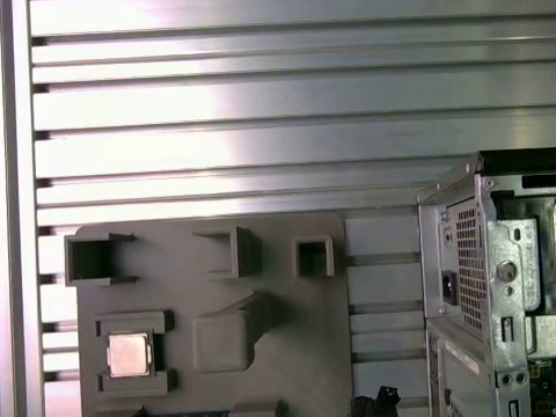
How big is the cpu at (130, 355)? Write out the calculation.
True span ≈ 3.5 cm
Edges: (107, 355), (152, 355)
Apparent span = 152 − 107 = 45 px
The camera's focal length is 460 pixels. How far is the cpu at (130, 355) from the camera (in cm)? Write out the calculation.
Depth = focal length × true span / apparent span = 460 × 3.5 / 45 = 35.8 cm
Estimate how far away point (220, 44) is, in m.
0.388
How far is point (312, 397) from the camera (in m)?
0.373
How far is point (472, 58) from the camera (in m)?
0.391
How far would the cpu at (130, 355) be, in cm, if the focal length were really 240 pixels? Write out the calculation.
Depth = focal length × true span / apparent span = 240 × 3.5 / 45 = 18.7 cm
